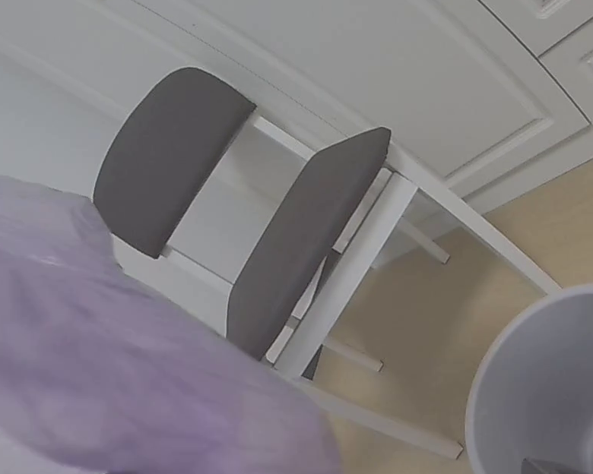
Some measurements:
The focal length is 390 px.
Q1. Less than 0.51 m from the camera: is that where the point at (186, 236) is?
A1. no

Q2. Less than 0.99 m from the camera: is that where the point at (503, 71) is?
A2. yes

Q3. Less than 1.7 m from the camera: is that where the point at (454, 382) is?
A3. yes

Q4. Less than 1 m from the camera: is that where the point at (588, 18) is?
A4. yes

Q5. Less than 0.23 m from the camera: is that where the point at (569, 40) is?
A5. no

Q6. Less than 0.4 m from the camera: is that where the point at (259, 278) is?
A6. no

